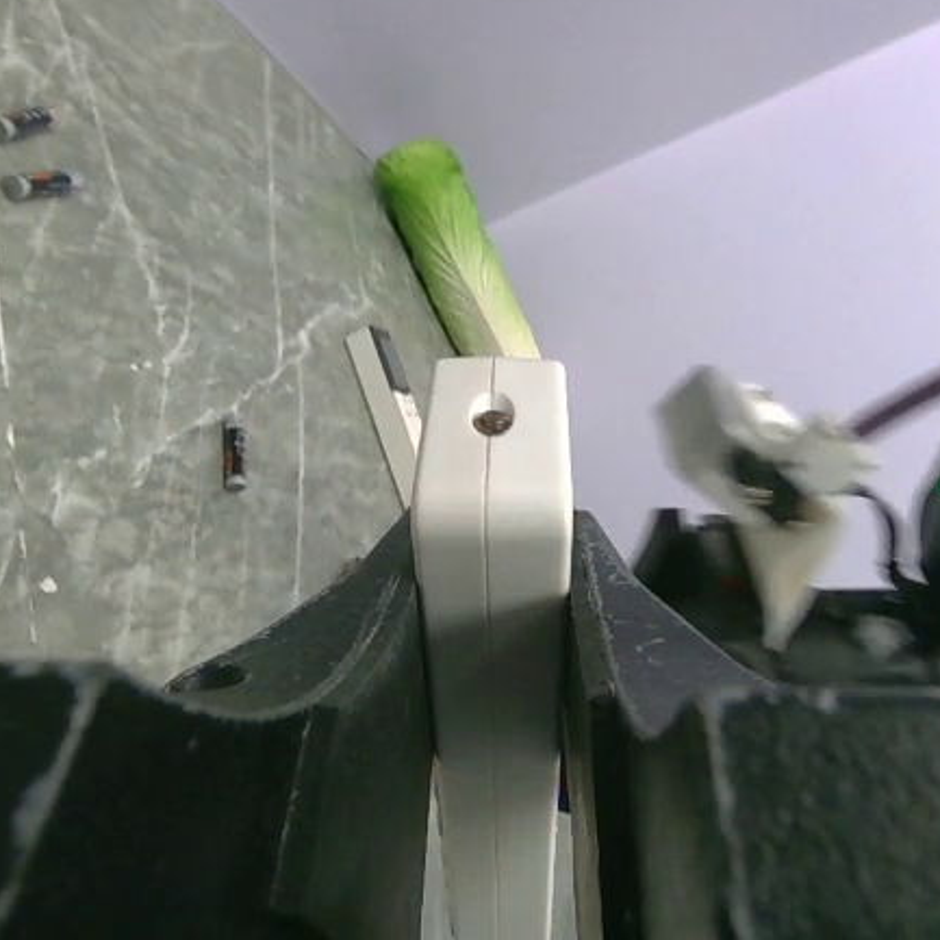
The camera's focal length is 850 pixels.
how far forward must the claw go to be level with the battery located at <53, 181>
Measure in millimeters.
232mm

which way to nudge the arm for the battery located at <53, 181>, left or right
Left

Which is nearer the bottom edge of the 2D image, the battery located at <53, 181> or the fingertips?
The fingertips

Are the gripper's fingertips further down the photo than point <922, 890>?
No

